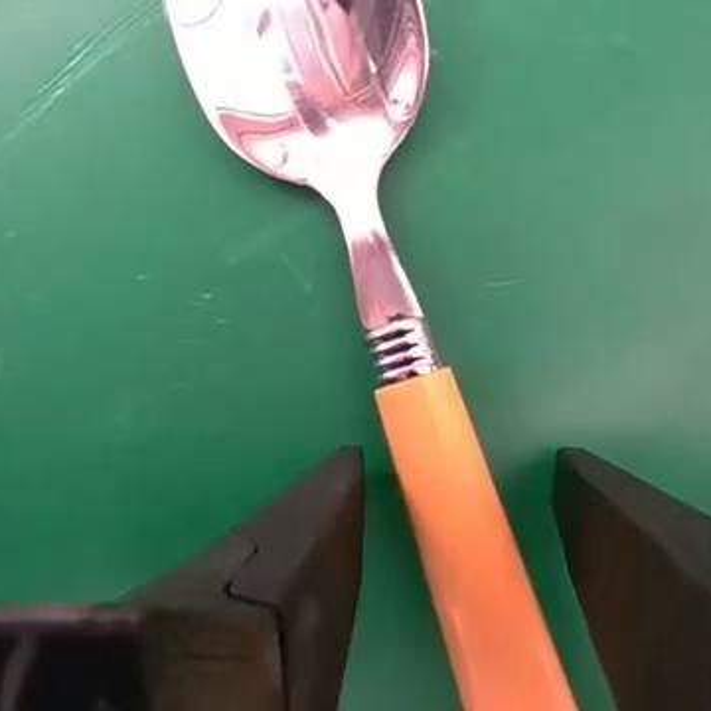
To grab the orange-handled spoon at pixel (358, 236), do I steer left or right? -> Easy: left.
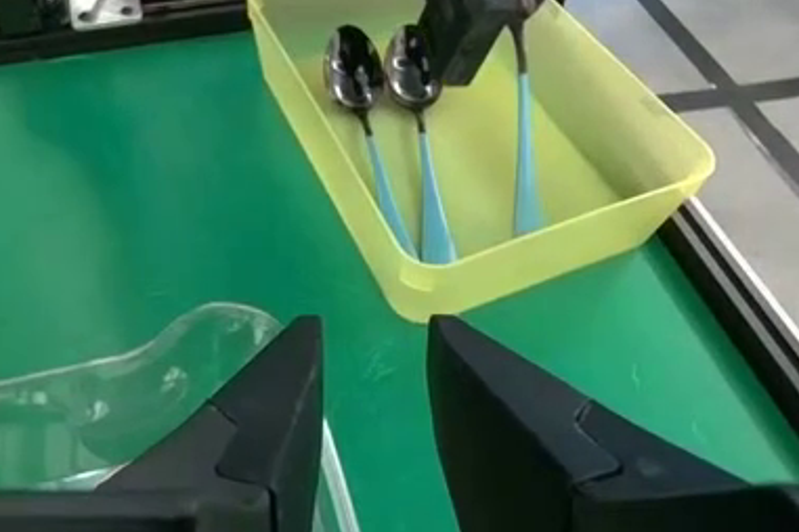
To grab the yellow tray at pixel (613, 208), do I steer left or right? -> Easy: right.
